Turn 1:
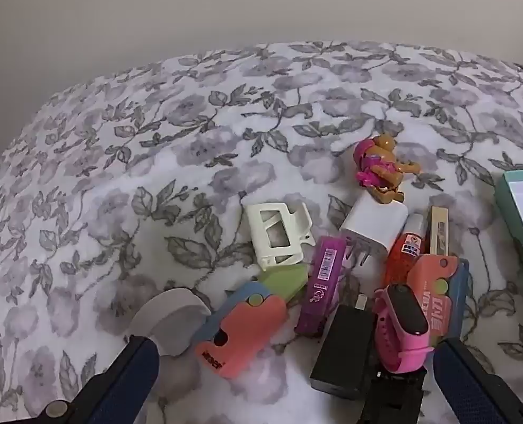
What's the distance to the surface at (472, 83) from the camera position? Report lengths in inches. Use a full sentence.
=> From the lens, the surface at (472, 83) is about 14 inches away.
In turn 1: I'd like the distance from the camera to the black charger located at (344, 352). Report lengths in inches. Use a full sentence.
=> The scene depth at the black charger located at (344, 352) is 7 inches.
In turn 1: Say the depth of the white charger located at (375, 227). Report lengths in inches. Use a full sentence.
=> The distance between the lens and the white charger located at (375, 227) is 9 inches.
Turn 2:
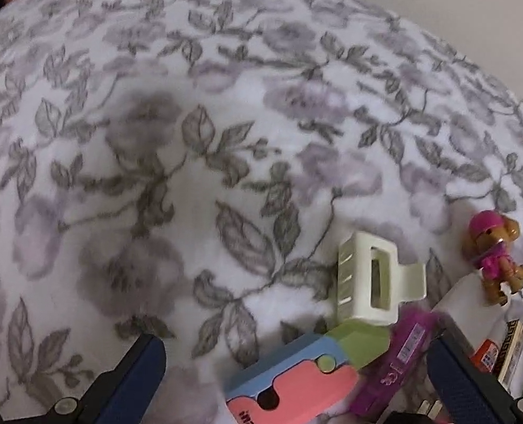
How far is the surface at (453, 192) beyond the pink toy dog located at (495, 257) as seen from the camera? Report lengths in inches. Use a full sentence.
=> The difference in camera distance, the surface at (453, 192) minus the pink toy dog located at (495, 257), is 3 inches.
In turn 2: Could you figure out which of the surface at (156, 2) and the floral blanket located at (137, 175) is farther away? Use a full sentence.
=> Comparing how far the surface at (156, 2) and the floral blanket located at (137, 175) are from the camera, the farther is the surface at (156, 2).
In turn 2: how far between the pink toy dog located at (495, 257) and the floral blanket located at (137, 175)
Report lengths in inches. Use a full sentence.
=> The pink toy dog located at (495, 257) and the floral blanket located at (137, 175) are 10 inches apart.
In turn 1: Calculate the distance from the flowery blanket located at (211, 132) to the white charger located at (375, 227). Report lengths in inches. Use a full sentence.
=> The distance separating the flowery blanket located at (211, 132) and the white charger located at (375, 227) is roughly 9 inches.
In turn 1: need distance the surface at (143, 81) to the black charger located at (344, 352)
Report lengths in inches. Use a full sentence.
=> From the surface at (143, 81) to the black charger located at (344, 352) it is 22 inches.
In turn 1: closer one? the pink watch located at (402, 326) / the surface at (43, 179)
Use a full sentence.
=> When the pink watch located at (402, 326) and the surface at (43, 179) are compared by distance to the camera, the closer is the pink watch located at (402, 326).
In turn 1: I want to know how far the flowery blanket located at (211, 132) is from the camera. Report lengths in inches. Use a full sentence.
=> The scene depth at the flowery blanket located at (211, 132) is 15 inches.
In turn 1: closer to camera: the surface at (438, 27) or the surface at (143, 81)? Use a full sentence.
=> Checking the surface at (438, 27) against the surface at (143, 81), the one with less depth is the surface at (438, 27).
